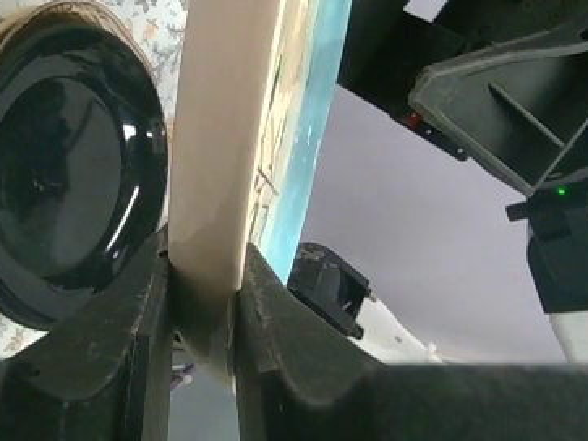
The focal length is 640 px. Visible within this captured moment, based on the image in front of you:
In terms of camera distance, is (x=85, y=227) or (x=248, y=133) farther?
(x=85, y=227)

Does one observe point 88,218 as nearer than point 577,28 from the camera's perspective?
No

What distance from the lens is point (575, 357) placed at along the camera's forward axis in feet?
1.397

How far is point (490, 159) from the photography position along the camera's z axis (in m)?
0.258

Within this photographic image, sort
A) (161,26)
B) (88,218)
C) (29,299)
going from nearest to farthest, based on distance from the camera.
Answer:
1. (29,299)
2. (88,218)
3. (161,26)

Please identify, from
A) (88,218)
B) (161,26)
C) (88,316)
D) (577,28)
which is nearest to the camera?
(88,316)

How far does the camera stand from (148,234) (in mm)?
368

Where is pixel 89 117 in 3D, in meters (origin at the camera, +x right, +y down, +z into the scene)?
(-0.106, -0.053, 0.319)

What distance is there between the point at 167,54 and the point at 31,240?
0.203m

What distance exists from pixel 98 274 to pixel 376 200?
1.615 feet

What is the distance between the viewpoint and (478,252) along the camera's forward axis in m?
0.771

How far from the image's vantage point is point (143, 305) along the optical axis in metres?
0.097

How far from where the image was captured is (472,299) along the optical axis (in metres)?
0.805

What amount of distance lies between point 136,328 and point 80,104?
248 mm

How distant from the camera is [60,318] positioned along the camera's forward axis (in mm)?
299

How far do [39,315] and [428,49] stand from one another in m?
0.228

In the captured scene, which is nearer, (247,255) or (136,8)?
(247,255)

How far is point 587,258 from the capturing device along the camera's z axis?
0.375 m

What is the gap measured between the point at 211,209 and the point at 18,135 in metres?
0.201

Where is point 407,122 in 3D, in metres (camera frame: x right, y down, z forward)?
(0.055, -0.048, 0.318)

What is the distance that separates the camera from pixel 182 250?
11.6 centimetres

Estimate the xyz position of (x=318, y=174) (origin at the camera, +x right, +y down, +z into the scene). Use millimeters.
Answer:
(28, -57, 785)

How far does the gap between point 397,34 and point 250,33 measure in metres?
0.254
